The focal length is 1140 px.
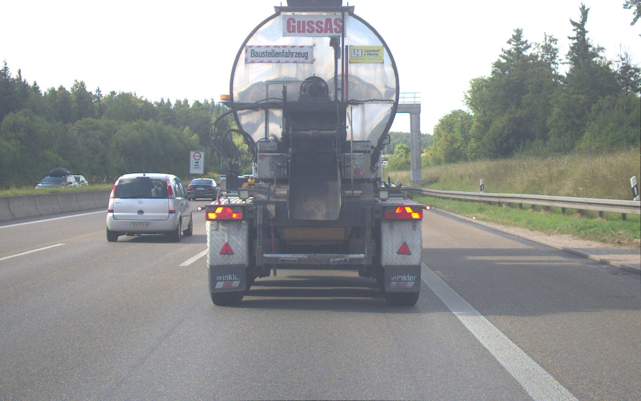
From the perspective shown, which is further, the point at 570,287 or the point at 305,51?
the point at 570,287

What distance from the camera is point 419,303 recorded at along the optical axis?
12864 millimetres

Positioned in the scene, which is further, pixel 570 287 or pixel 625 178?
pixel 625 178

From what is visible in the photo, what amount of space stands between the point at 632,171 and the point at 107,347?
34.0 m

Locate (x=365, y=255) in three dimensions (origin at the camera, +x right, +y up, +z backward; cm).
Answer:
(52, -65, -1274)

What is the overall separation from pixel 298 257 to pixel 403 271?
3.88ft

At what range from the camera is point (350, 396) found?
25.8ft

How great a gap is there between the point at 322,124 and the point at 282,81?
672 millimetres

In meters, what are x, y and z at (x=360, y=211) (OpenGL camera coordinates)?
(0.46, -0.16, -12.56)

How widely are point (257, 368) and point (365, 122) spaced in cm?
482

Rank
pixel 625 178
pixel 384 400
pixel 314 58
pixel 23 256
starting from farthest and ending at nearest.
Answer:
pixel 625 178, pixel 23 256, pixel 314 58, pixel 384 400

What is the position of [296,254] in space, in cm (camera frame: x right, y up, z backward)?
(-28, -73, -1437)

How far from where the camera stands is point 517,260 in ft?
67.6

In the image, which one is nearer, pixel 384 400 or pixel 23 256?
pixel 384 400

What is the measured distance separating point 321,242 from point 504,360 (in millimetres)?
3653

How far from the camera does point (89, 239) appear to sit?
1064 inches

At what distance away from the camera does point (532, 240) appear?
27914 mm

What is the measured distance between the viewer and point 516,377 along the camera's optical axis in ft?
28.5

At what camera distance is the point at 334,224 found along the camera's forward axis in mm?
12597

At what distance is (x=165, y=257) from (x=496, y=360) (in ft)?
41.4

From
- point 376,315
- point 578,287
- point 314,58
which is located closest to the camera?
point 376,315

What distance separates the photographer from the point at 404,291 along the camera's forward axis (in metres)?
12.5

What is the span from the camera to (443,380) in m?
8.66
